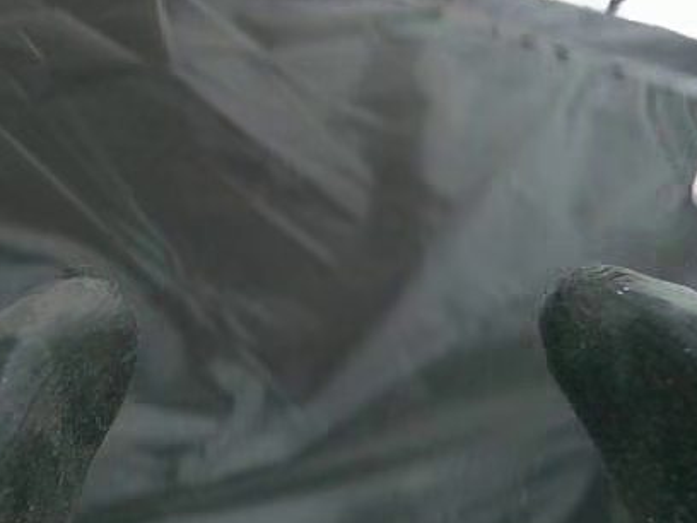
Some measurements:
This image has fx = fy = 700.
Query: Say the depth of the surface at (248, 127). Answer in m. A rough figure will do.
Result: About 0.36 m.
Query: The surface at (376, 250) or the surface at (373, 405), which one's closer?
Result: The closer one is the surface at (373, 405).
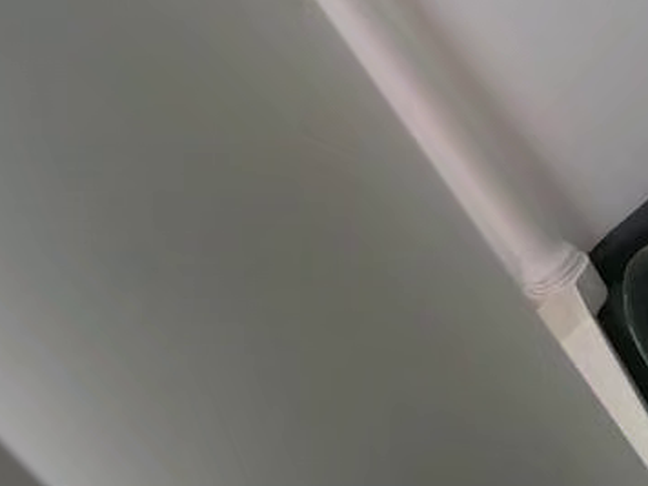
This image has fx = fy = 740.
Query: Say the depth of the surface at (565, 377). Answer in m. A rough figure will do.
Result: About 0.07 m.
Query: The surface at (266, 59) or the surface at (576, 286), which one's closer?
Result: The closer one is the surface at (266, 59).
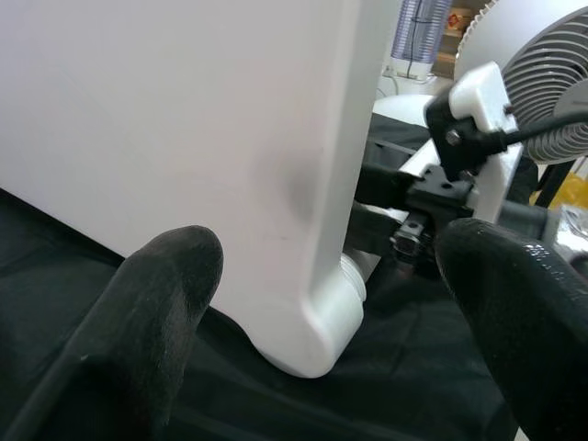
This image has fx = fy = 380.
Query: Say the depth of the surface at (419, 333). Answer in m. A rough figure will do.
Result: About 0.23 m.
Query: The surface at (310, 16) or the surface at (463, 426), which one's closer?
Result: The closer one is the surface at (310, 16).
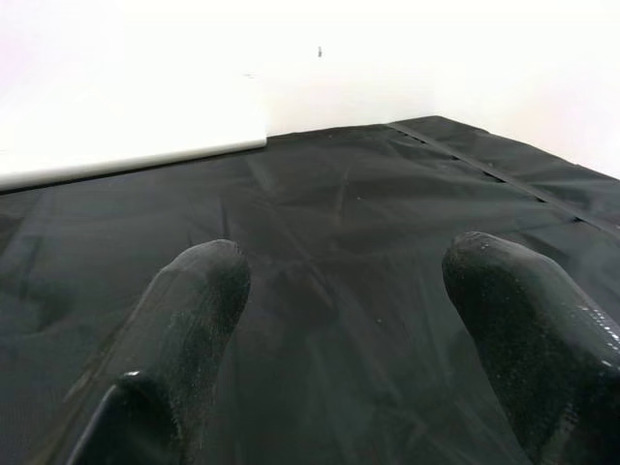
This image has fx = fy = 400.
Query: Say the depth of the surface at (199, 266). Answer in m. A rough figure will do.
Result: About 0.08 m.
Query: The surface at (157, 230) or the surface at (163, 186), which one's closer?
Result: The closer one is the surface at (157, 230).
